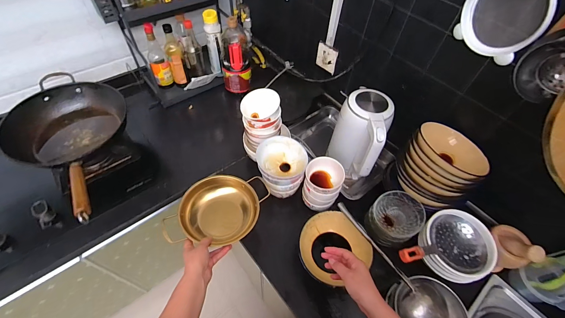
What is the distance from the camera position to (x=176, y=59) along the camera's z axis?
39.89 inches

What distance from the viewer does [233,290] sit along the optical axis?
1.32 m

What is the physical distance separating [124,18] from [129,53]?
211mm

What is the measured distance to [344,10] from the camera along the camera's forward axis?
83.0 cm

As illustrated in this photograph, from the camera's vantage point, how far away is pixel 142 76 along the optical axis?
1072mm

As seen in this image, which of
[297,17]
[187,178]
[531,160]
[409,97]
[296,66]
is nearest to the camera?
[531,160]

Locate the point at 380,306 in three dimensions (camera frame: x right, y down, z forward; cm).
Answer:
(16.6, 24.9, 44.6)

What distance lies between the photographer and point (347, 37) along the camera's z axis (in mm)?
862

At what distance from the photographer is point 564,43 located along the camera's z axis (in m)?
0.40

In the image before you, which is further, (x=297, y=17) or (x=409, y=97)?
(x=297, y=17)

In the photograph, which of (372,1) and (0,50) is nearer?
(372,1)

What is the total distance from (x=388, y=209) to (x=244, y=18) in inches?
36.74

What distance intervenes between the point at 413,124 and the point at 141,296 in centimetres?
132.4

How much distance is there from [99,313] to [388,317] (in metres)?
1.19

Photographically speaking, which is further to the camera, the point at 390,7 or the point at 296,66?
the point at 296,66

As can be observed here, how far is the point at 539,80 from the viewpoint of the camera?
1.410 ft

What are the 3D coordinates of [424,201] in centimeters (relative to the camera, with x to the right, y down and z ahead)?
(37.1, 11.2, 68.5)

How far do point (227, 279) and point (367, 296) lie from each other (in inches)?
41.71

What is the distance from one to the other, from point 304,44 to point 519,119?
2.369 feet

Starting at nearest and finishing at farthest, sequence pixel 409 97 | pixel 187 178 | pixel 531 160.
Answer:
pixel 531 160, pixel 409 97, pixel 187 178

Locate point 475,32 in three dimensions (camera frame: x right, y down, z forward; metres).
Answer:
(0.345, -0.225, 0.469)

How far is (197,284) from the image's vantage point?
479 mm

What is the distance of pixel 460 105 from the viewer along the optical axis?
686 mm
